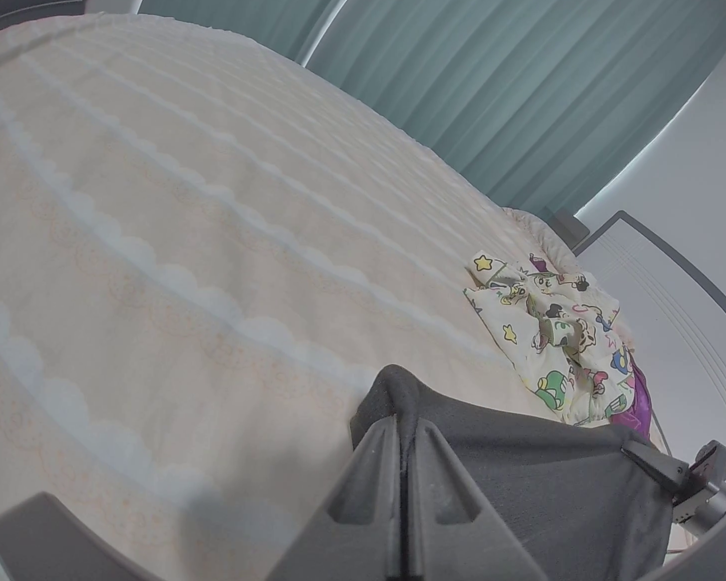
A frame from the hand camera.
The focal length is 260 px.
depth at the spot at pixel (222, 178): 18 cm.
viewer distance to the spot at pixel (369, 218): 27 cm.
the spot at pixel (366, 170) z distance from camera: 36 cm.
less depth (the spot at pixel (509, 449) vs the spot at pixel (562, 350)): The spot at pixel (509, 449).
